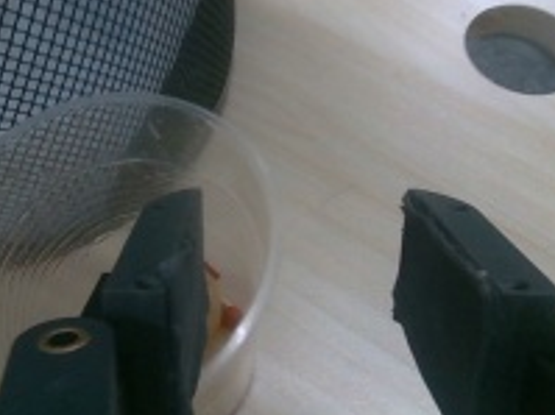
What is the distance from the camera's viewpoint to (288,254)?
0.717 feet

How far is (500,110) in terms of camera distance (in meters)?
0.247

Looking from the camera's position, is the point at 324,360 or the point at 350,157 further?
the point at 350,157

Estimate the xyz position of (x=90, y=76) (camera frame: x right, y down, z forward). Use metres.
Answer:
(-0.050, -0.035, 0.160)

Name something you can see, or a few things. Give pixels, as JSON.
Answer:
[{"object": "clear cup", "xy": [96, 260]}]

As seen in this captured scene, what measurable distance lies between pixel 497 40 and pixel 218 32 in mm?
129

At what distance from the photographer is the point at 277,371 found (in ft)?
0.657

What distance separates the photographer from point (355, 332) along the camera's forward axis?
20.7 centimetres

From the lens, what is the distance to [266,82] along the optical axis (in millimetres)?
251

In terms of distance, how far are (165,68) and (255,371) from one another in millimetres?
102

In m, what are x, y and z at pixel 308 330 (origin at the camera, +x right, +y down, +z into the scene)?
(0.010, 0.041, 0.207)

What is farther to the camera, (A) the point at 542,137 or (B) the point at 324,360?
(A) the point at 542,137

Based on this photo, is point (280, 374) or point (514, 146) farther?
point (514, 146)

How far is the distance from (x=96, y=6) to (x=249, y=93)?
107 mm

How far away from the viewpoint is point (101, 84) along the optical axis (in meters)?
0.165

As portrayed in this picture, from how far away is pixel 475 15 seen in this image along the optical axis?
0.881 feet

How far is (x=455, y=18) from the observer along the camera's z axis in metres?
0.268

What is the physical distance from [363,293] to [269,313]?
0.034 metres
